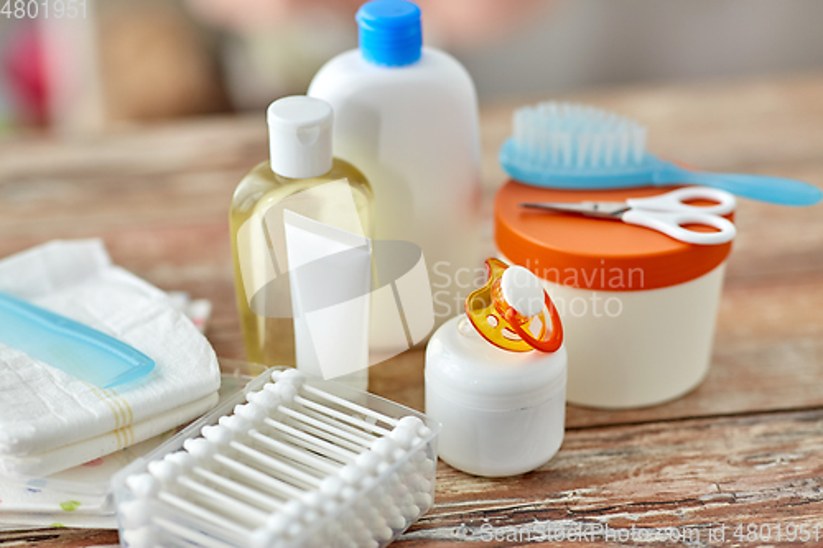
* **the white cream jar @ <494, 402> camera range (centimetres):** 53.6
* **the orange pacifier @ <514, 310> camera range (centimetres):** 53.7
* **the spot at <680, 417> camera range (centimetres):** 60.1
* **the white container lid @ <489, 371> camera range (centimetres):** 53.6
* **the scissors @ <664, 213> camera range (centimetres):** 60.3
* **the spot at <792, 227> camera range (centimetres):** 76.6
